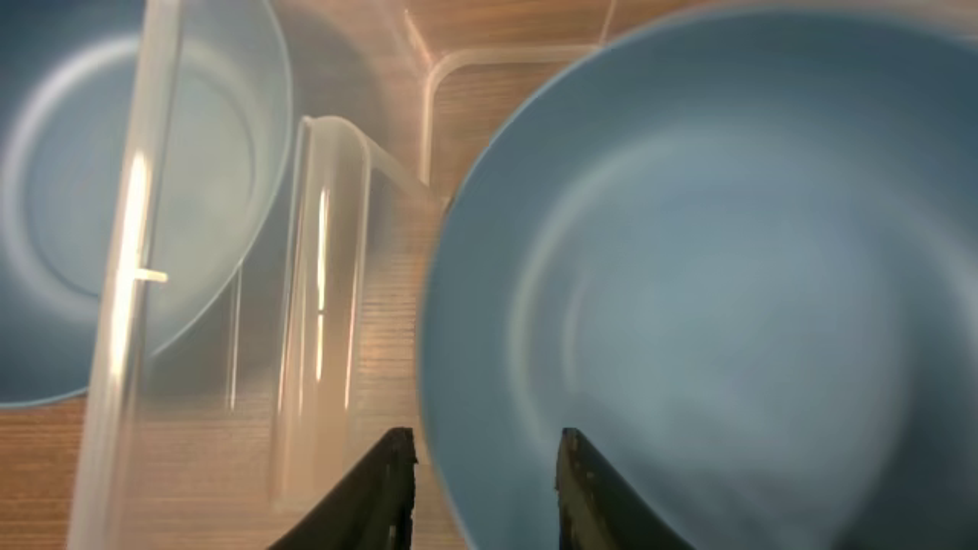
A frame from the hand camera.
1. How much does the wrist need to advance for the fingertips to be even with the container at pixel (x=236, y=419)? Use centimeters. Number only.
9.3
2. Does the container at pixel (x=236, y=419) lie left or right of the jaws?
left
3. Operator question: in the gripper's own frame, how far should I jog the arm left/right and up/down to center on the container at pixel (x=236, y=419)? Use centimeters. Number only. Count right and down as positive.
(-11.0, 7.7)
